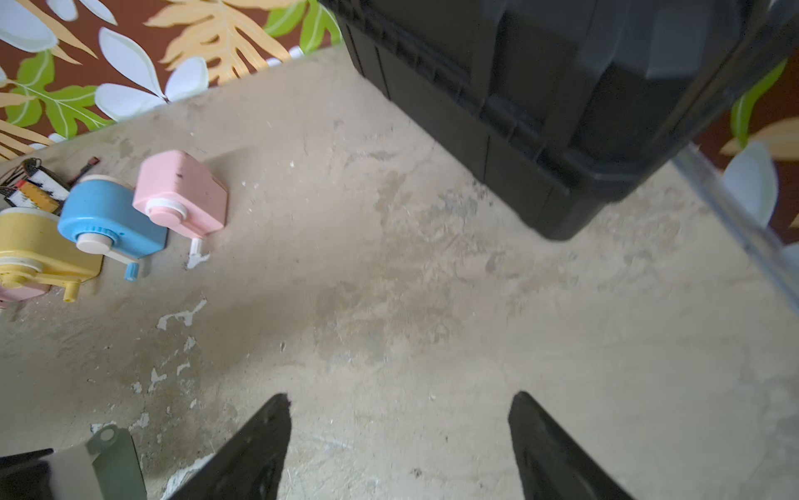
Prompt: How far left or right should I steer the arm to line up with the pink sharpener at 181,196? Report lengths in cm.
Response: left: 23.3 cm

Prompt: How far must the end effector move forward until its tips are level with the pink sharpener at 181,196? Report lengths in cm.
Response: approx. 22.7 cm

